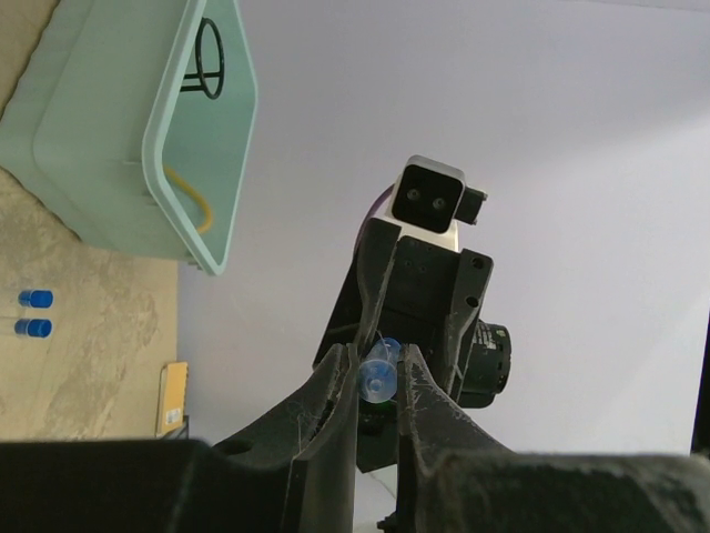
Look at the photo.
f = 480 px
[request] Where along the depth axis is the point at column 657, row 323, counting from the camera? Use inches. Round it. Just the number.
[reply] 31
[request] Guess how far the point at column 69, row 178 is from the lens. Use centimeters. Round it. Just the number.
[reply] 42
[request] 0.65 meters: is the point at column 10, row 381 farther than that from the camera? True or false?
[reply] False
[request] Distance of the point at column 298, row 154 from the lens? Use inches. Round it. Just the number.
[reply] 31
